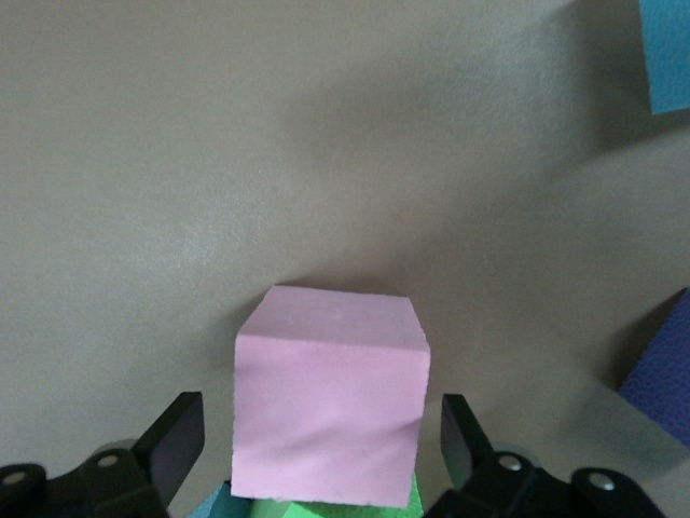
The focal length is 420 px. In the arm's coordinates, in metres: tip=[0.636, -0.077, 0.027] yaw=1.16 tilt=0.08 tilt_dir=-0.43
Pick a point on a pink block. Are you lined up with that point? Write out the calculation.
Pink block: pixel (329, 406)
Spot straight below the gripper: (322, 421)
Offset right in the image ≈ 0.005 m
Offset up in the image ≈ 0.021 m
Image right, in the arm's axes = (cos(yaw), sin(yaw)) = (cos(1.16), sin(1.16)) = (0.399, 0.917)
Image up, in the arm's axes = (-sin(yaw), cos(yaw)) = (-0.917, 0.399)
Move = offset right × image right + offset up × image up = 0.005 × (0.399, 0.917) + 0.021 × (-0.917, 0.399) = (-0.017, 0.013) m
Target = tip + move = (0.636, -0.077) + (-0.017, 0.013) = (0.619, -0.064) m
Length of the move = √((-0.017)² + 0.013²) = 0.021 m
Lined up (within 0.02 m)? 0.021 ≥ 0.02, so no
